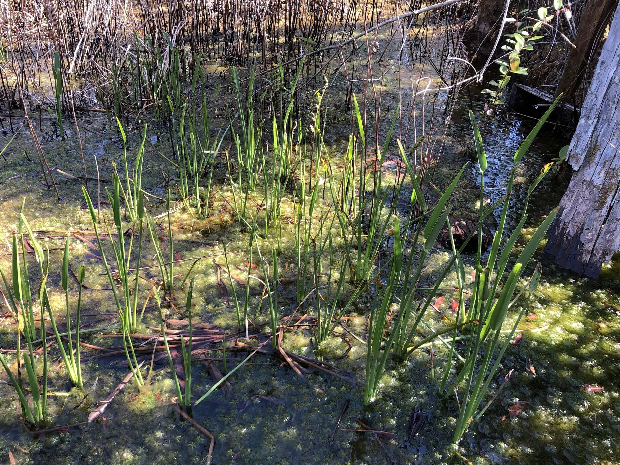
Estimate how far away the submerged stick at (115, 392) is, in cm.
134.0
